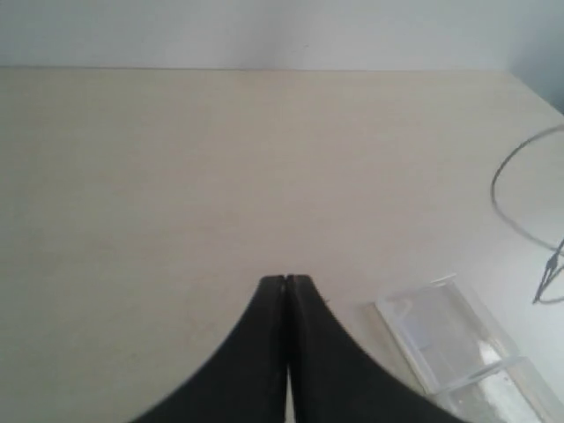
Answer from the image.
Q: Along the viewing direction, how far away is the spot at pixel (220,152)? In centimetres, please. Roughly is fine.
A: 52 centimetres
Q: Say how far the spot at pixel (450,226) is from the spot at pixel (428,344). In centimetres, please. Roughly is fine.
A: 18 centimetres
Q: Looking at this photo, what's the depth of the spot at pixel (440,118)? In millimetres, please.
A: 719 millimetres
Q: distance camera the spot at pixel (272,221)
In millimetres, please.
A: 462 millimetres
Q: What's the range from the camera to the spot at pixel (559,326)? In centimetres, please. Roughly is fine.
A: 47 centimetres
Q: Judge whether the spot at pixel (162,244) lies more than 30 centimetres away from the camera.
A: yes
